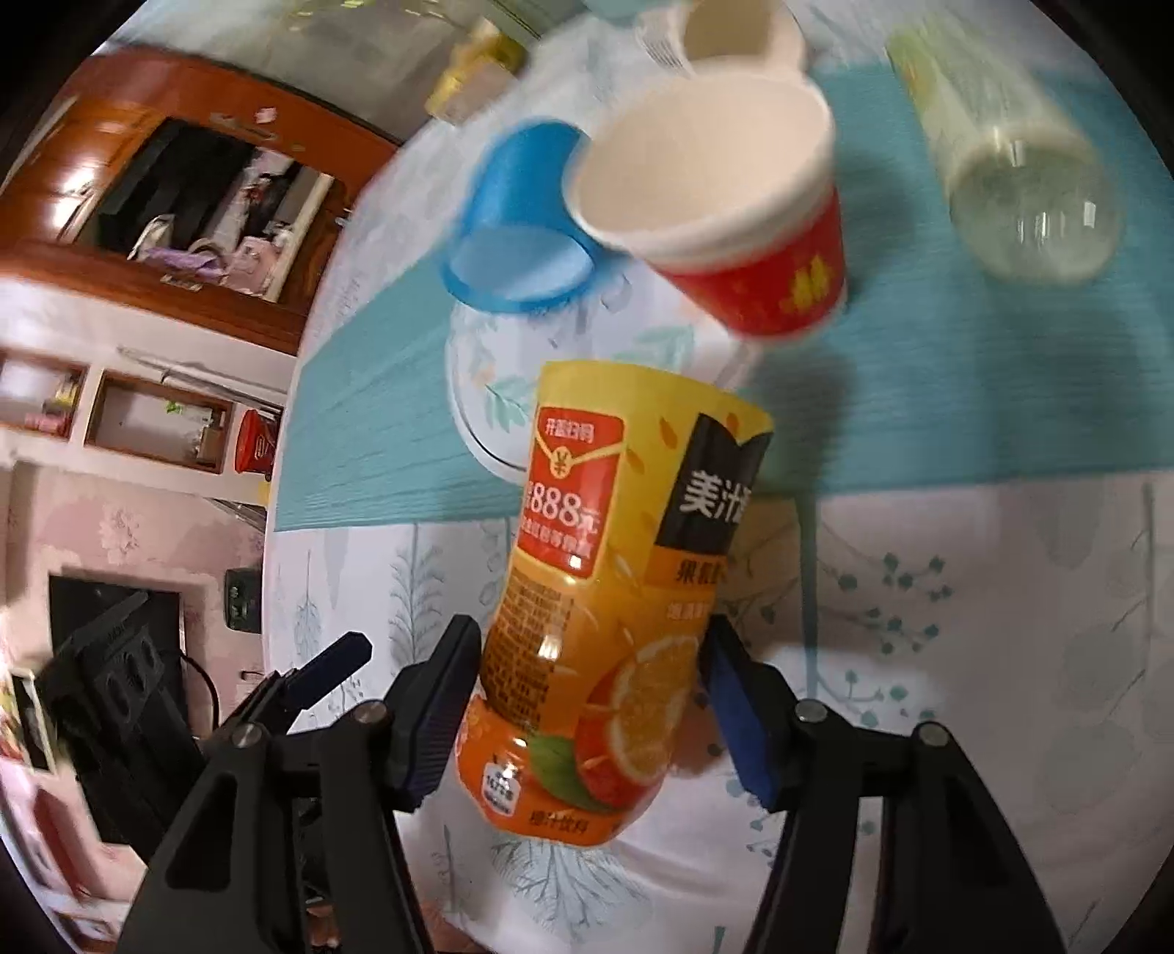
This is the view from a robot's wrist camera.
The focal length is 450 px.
Measured from the camera, is the red paper cup at pixel (711, 183) closer or farther than the blue cup at pixel (515, 256)? closer
Versus the red paper cup at pixel (711, 183), is the blue cup at pixel (515, 256) further right or further left in the image? left
Compared with the orange juice bottle-shaped cup at pixel (646, 461), is the red paper cup at pixel (711, 183) down or up in the picture? up
In this photo, would you say the blue cup at pixel (515, 256) is down or up from the orange juice bottle-shaped cup at pixel (646, 461)? up
Quick check: is the orange juice bottle-shaped cup at pixel (646, 461) narrow enough for fingers that open to 1 inch? Write 1 for yes and 0 for no. 0
The blue cup at pixel (515, 256) is the target. Does the orange juice bottle-shaped cup at pixel (646, 461) need to go farther from the camera or closer to it to reach it? Answer with one word. farther
